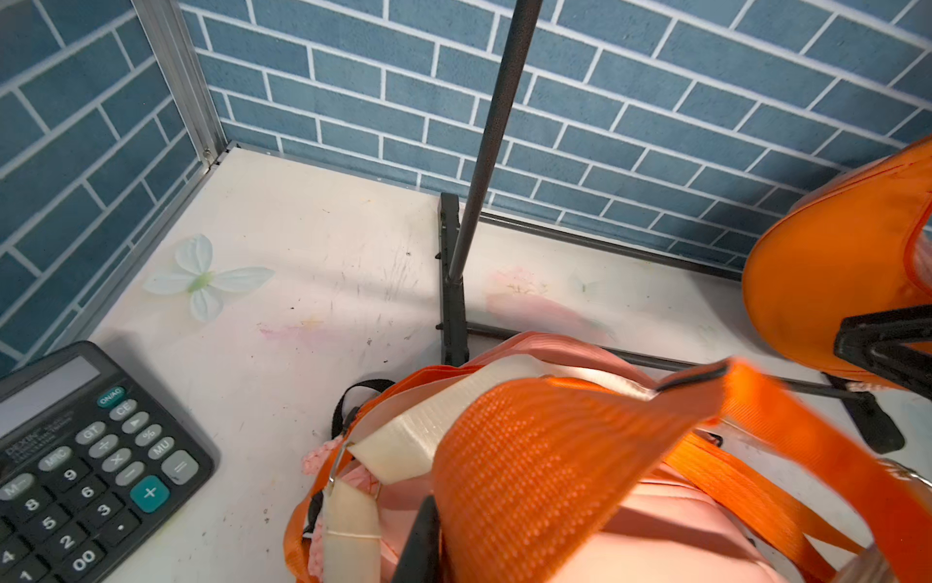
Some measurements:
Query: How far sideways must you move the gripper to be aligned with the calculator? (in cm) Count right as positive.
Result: -25.3
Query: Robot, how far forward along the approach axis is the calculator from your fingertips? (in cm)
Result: 10.2
